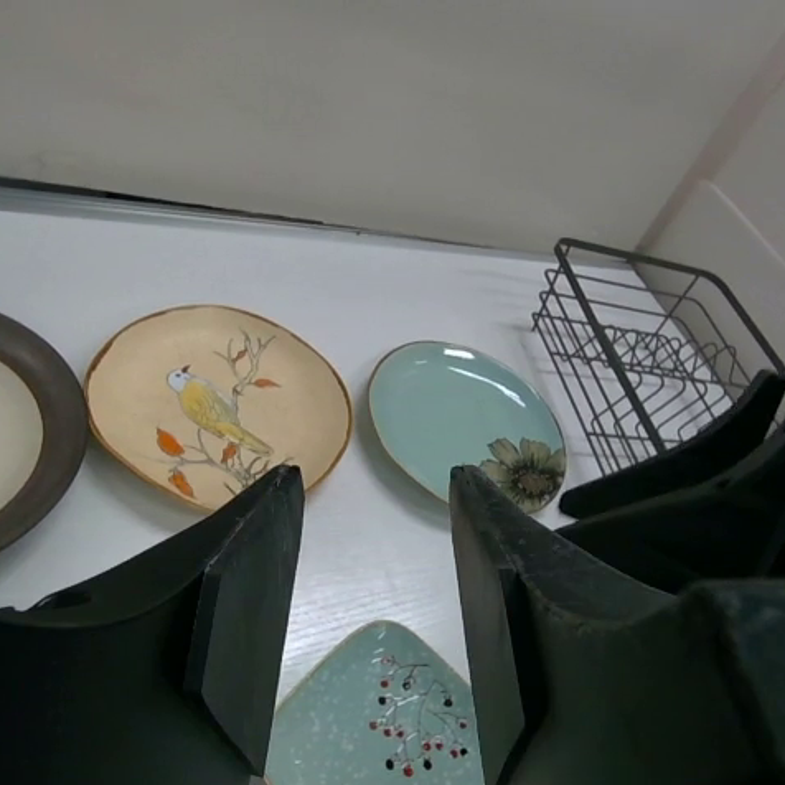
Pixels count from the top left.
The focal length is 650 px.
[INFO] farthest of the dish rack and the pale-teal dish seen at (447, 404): the dish rack
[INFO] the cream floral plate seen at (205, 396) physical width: 7.5 inches
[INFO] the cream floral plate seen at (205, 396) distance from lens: 19.7 inches
